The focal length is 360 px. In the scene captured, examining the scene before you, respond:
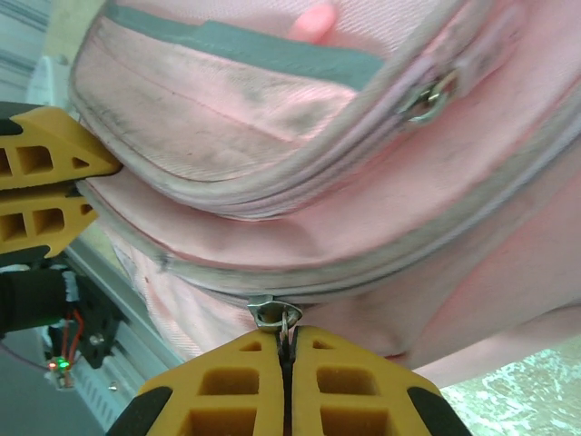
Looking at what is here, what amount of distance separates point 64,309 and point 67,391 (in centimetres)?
10.1

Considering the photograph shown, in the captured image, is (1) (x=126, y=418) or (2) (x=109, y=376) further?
(2) (x=109, y=376)

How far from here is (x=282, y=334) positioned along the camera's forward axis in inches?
3.34

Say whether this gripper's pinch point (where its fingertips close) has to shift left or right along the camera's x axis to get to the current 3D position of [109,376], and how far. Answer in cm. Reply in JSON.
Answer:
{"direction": "left", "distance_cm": 19.3}

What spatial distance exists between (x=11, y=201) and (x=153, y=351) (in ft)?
0.847

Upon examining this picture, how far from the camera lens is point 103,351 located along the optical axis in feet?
1.209

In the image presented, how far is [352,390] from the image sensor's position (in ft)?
0.239

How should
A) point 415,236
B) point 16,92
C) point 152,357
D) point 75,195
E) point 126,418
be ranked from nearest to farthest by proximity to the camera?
point 126,418
point 415,236
point 75,195
point 152,357
point 16,92

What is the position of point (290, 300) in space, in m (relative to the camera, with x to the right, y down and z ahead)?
(0.000, 0.023, 0.098)

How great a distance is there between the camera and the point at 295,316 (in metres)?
0.094

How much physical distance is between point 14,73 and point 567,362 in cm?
73.4

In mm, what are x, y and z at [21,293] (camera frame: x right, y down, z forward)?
(-268, 76, 347)

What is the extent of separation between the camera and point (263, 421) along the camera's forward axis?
54mm

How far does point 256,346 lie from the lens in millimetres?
80

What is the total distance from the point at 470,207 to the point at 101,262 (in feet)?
1.305

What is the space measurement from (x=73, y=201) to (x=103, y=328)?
0.974 feet

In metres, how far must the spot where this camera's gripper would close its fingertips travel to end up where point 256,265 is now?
0.026

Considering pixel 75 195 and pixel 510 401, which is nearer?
pixel 75 195

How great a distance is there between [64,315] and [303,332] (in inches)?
15.51

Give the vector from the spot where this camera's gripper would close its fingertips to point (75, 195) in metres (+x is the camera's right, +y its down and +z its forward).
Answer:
(-0.081, -0.044, 0.037)

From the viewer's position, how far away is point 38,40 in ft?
1.788

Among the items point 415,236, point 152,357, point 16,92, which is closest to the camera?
point 415,236

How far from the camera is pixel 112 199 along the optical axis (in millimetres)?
132

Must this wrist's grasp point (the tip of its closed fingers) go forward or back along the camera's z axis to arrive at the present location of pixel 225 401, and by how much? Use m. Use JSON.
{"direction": "back", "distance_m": 0.034}

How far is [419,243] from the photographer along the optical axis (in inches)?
3.75

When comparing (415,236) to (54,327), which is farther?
(54,327)

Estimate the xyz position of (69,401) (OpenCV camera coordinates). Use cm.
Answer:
(-26.1, 21.6, 41.1)
